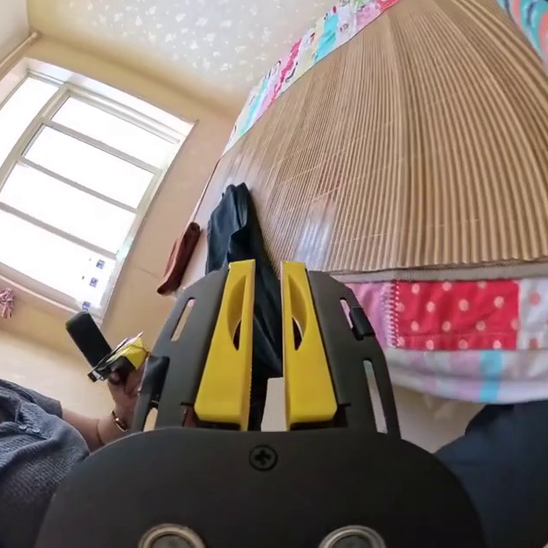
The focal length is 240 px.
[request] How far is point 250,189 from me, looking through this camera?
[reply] It's about 0.61 m away.
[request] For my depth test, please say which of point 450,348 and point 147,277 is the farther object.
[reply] It's point 147,277.
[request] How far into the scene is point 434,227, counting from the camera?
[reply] It's 0.17 m away.
